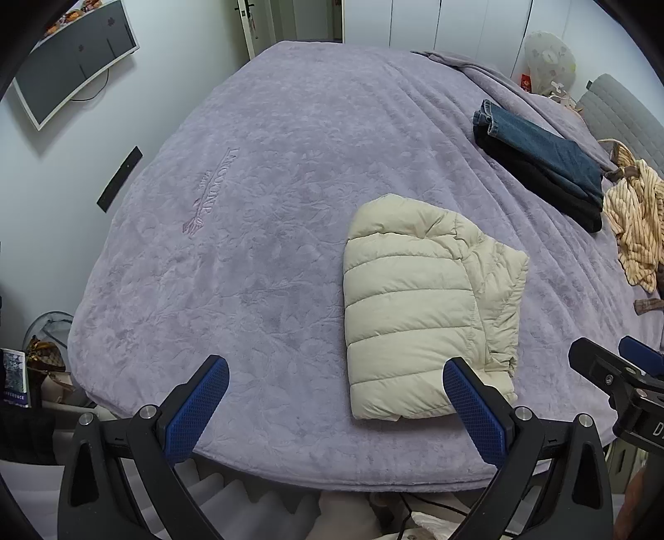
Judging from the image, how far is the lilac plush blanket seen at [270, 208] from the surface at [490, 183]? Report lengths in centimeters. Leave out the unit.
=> 48.7
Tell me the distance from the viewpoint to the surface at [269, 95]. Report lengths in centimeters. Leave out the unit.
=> 66.2
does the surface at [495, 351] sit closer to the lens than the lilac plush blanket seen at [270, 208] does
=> Yes.
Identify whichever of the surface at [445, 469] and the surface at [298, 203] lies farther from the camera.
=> surface at [298, 203]
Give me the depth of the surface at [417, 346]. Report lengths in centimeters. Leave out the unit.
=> 25.1
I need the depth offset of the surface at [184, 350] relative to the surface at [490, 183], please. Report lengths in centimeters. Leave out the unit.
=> -14.2
